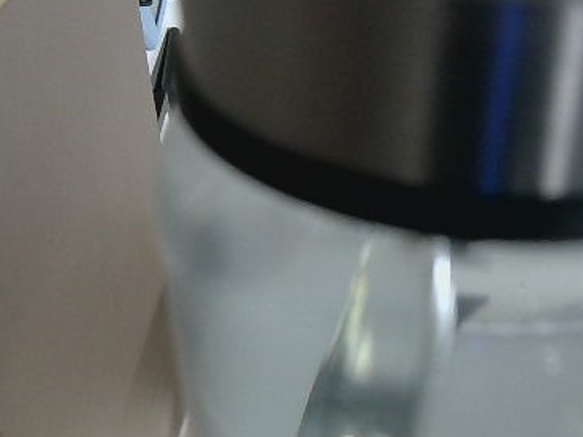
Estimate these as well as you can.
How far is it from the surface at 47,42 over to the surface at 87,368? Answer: approx. 228 millimeters
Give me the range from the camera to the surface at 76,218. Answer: approx. 489 millimeters
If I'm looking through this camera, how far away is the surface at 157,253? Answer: approx. 699 millimeters
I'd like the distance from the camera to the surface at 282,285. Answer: approx. 346 millimeters
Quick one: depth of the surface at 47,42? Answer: approx. 427 millimeters
